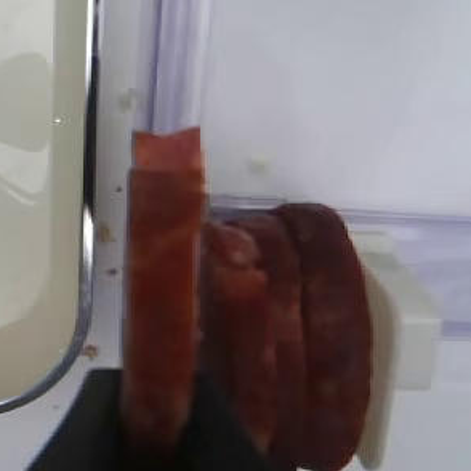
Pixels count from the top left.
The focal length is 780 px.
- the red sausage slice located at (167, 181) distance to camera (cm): 9
